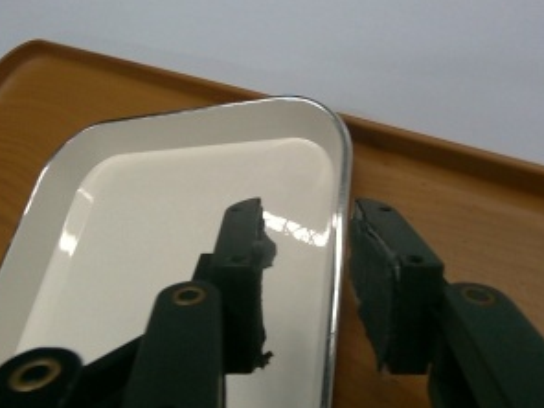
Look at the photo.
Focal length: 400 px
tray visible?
Yes.

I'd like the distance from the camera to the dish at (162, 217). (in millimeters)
The depth is 178 millimeters.

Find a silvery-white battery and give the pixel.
I don't see a silvery-white battery.

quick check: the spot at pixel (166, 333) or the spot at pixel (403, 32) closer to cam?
the spot at pixel (166, 333)

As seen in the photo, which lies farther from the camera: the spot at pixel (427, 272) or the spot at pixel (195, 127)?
The spot at pixel (195, 127), it's more distant.

